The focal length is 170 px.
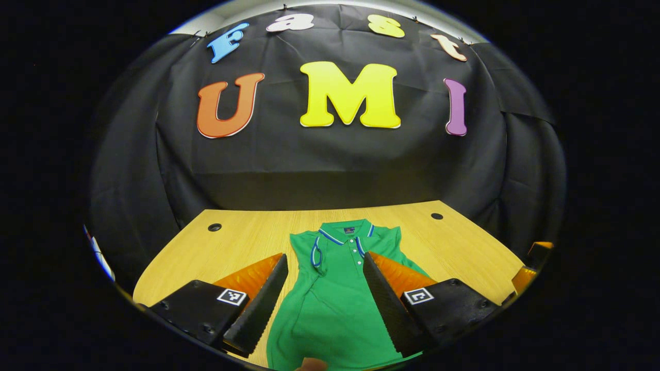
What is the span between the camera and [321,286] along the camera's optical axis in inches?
10.60

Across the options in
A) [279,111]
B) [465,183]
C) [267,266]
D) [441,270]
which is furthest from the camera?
[465,183]

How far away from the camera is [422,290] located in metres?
0.068

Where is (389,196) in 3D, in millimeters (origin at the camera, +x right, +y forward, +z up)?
(230, 592, -22)

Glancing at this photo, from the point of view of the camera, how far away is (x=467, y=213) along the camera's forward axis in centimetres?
58.1

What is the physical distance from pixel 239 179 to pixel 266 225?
0.687 ft

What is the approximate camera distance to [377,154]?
516 millimetres

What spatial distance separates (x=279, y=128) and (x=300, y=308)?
0.545 metres

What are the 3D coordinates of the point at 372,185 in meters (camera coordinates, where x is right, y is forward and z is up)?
(0.154, 0.564, 0.021)

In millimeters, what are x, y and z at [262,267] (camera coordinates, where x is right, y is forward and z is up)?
(-53, 112, -70)

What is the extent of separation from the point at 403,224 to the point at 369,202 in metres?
0.164

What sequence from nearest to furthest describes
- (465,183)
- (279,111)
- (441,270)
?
(441,270), (279,111), (465,183)

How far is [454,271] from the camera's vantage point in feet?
0.840

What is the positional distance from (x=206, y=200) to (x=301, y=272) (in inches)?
21.31

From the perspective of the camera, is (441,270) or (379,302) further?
(441,270)

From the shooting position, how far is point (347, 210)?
0.588 m

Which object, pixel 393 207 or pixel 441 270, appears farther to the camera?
pixel 393 207

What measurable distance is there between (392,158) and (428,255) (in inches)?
14.42

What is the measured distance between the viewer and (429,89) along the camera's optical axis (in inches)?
16.57

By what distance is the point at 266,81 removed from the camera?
42.8 centimetres

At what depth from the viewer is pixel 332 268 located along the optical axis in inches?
12.56

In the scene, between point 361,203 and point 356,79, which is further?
point 361,203

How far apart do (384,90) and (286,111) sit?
0.339 m
